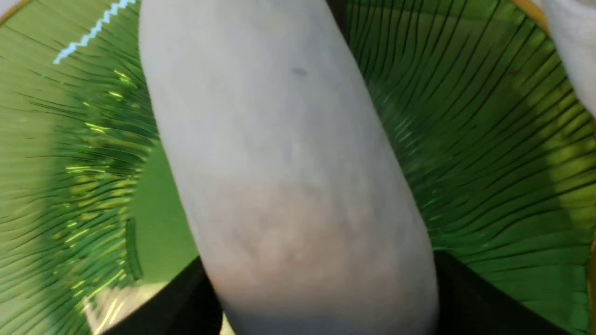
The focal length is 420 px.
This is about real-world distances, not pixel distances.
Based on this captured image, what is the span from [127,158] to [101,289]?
54 millimetres

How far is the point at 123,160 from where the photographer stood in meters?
0.179

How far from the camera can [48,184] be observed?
7.10 inches

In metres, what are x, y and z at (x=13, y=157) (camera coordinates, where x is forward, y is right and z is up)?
(0.179, -0.120, 0.006)

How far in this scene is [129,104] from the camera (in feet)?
0.596

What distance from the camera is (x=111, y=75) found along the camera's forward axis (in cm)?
18.5

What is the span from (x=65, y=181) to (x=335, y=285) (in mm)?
148

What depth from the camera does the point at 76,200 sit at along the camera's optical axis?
0.181 m

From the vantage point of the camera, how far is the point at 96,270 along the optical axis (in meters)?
0.174

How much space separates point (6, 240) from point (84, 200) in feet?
0.109

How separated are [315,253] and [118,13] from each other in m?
0.157

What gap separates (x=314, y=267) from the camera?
80 millimetres

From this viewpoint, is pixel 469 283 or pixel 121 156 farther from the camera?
pixel 121 156

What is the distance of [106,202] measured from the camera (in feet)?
0.583

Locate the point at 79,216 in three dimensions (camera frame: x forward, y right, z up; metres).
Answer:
(0.180, -0.093, -0.019)

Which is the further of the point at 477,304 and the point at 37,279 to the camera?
the point at 37,279

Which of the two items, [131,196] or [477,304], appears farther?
[131,196]

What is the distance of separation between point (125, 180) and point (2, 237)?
0.179ft

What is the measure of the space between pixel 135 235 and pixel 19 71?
0.089 m

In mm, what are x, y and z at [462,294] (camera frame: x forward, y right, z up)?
(94, 37, -27)

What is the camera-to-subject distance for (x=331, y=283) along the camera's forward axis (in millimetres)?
81
